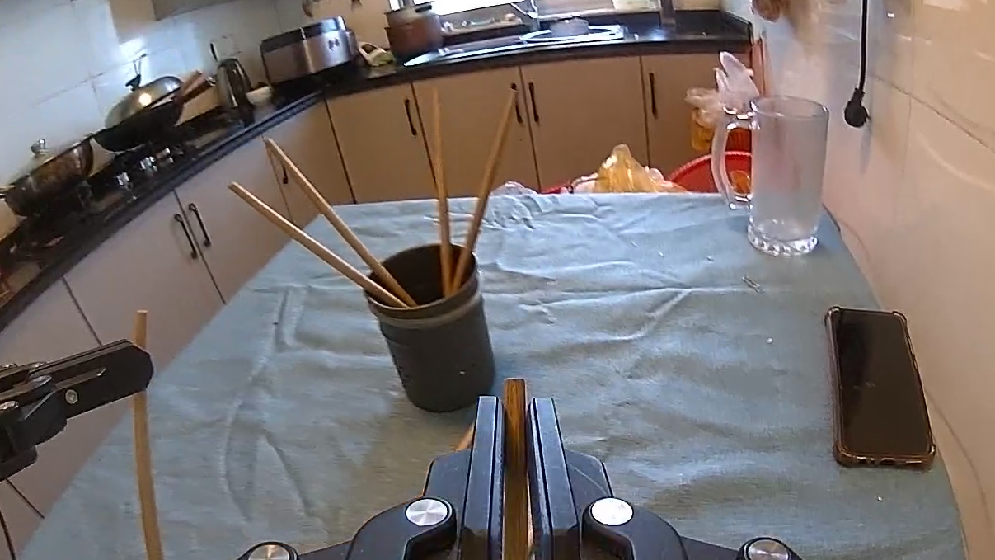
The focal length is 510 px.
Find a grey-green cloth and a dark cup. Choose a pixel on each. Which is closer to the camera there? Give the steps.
Grey-green cloth: at (678, 349), depth ~ 38.4 cm
Dark cup: at (439, 345), depth ~ 33.4 cm
Compare the depths: 33.4 < 38.4
Answer: dark cup
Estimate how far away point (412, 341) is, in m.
0.331
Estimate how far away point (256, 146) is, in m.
1.348
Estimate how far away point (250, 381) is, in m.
0.426
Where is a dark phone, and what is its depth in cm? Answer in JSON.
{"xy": [884, 426], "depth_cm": 26.4}
